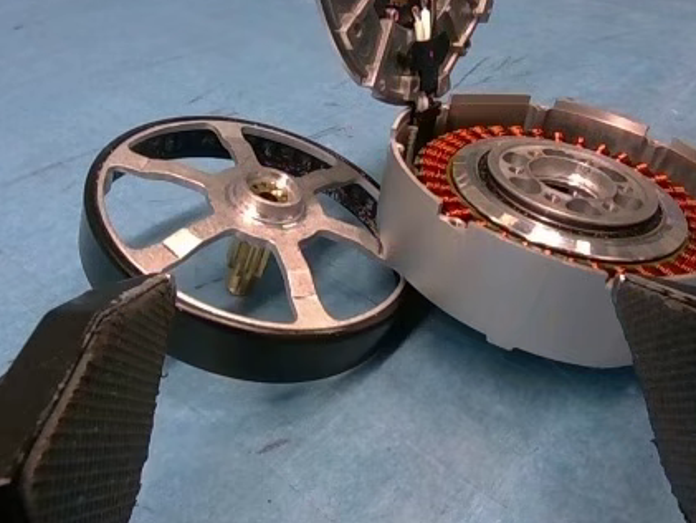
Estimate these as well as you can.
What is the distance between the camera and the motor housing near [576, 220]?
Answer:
15cm.
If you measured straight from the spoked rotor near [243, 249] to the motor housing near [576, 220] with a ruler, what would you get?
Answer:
The distance is about 8cm.
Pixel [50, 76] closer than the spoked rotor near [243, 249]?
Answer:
No
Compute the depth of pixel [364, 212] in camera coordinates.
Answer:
The depth is 18cm.
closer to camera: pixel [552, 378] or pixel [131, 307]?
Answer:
That would be pixel [131, 307].
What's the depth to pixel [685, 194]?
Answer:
Around 17cm.
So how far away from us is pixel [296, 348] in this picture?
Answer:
Roughly 14cm from the viewpoint.
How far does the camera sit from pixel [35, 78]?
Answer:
Pixel [35, 78] sits about 28cm away.
